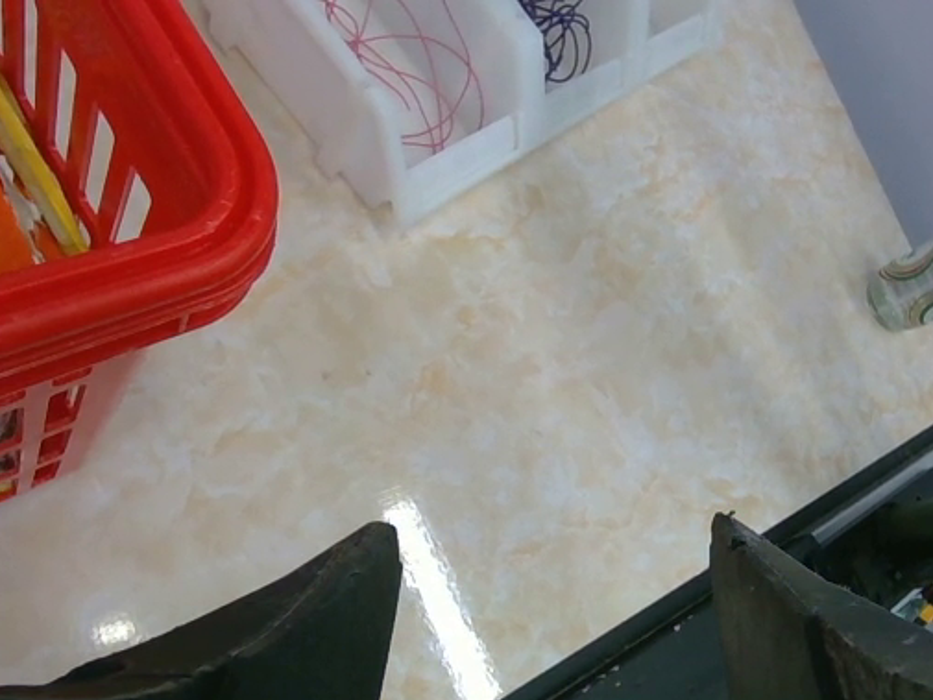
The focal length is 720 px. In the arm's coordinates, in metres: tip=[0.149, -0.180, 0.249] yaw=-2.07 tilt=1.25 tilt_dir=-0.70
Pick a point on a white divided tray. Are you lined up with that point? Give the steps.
White divided tray: pixel (420, 96)
Going straight down, the gripper lands at: (309, 624)
Offset right in the picture ≈ 0.030 m
Offset up in the picture ≈ 0.323 m
Picture right, in the arm's axes = (cos(yaw), sin(yaw)) = (cos(-2.07), sin(-2.07)) = (-0.479, -0.878)
Picture up, in the arm's axes = (-sin(yaw), cos(yaw)) = (0.878, -0.479)
Move = offset right * picture right + offset up * picture up = 0.030 * (-0.479, -0.878) + 0.323 * (0.878, -0.479) = (0.269, -0.181) m
Target = tip + move = (0.149, -0.180) + (0.269, -0.181) = (0.418, -0.361) m
Length of the move = sqrt(0.269^2 + (-0.181)^2) = 0.324 m
Lined up (within 0.02 m)? 0.324 >= 0.02, so no
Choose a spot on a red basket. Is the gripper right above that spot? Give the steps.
Red basket: pixel (157, 156)
Going straight down, the gripper lands at: (309, 624)
Offset right in the picture ≈ -0.085 m
Offset up in the picture ≈ 0.074 m
Picture right, in the arm's axes = (cos(yaw), sin(yaw)) = (cos(-2.07), sin(-2.07)) = (-0.479, -0.878)
Picture up, in the arm's axes = (-sin(yaw), cos(yaw)) = (0.878, -0.479)
Move = offset right * picture right + offset up * picture up = -0.085 * (-0.479, -0.878) + 0.074 * (0.878, -0.479) = (0.106, 0.039) m
Target = tip + move = (0.149, -0.180) + (0.106, 0.039) = (0.255, -0.141) m
Length of the move = sqrt(0.106^2 + 0.039^2) = 0.113 m
Lined up (within 0.02 m)? 0.113 >= 0.02, so no
